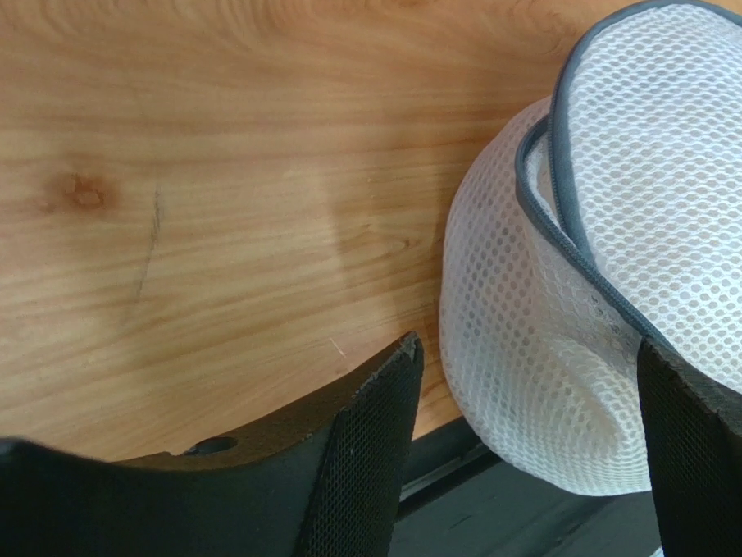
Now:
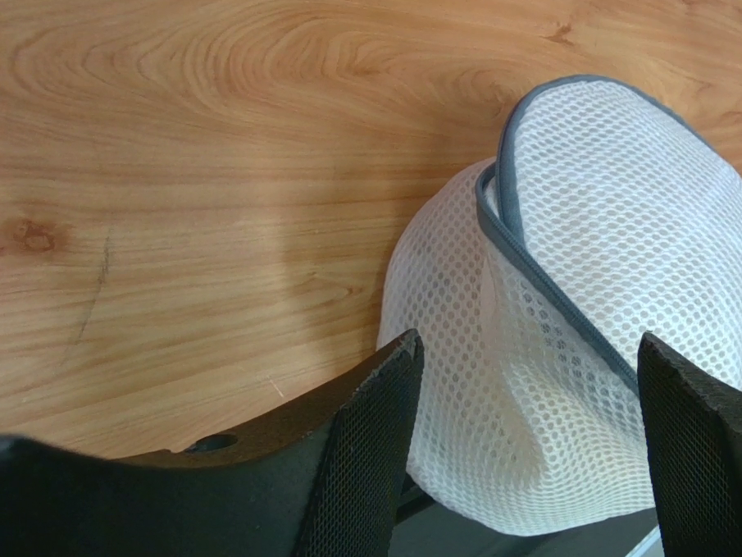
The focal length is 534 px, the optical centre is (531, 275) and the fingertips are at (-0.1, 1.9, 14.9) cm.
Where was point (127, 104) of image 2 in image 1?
[164, 47]
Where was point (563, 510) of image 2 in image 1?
[640, 479]
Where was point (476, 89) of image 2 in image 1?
[533, 18]
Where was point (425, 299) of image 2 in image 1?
[490, 257]
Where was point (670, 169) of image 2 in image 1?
out of view
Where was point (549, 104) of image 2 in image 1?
[610, 46]
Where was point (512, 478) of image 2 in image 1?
[588, 447]
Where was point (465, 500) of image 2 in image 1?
[536, 463]
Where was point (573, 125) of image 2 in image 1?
[638, 68]
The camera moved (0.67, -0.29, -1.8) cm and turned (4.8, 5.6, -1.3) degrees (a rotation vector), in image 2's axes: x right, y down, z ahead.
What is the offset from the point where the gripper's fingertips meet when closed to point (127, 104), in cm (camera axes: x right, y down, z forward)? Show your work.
Same point in image 1: (164, 47)
Lens distortion: small
Corrected for the turn = (164, 47) rotated by (-4.8, -5.6, 1.3) degrees = (101, 74)
Disparity in y = 74 - 104 = -30 px
Pixels from centre = 74 - 275 = -201 px
Depth = (focal length · move down - pixels from centre · move ahead) / disparity = (534 · (-0.29) - (-201) · (-1.8)) / (-30) = (-154.86 - 361.8) / (-30) = -516.66 / (-30) = 17.2 cm
Right of the camera ≈ -13.2 cm
Down from the camera ≈ -5.6 cm
From the fingertips = (right, down, depth) - fingertips = (-13.2, -5.6, 17.2) - (-0.1, 1.9, 14.9) = (-13.1, -7.5, 2.3) cm
Is that point where the fingertips would close? no
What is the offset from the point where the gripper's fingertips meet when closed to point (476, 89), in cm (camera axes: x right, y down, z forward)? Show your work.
Same point in image 1: (533, 18)
Lens distortion: small
Corrected for the turn = (533, 18) rotated by (-4.8, -5.6, 1.3) degrees = (487, 70)
Disparity in y = 70 - 89 = -19 px
Pixels from centre = 70 - 275 = -205 px
Depth = (focal length · move down - pixels from centre · move ahead) / disparity = (534 · (-0.29) - (-205) · (-1.8)) / (-19) = (-154.86 - 369) / (-19) = -523.86 / (-19) = 27.6 cm
Right of the camera = (x - centre x) · depth / focal length = (476 - 531) · 27.6 / 534 = -2.8 cm
Down from the camera = (y - centre y) · depth / focal length = (89 - 275) · 27.6 / 534 = -9.6 cm
From the fingertips = (right, down, depth) - fingertips = (-2.8, -9.6, 27.6) - (-0.1, 1.9, 14.9) = (-2.7, -11.5, 12.7) cm
Is that point where the fingertips would close? no
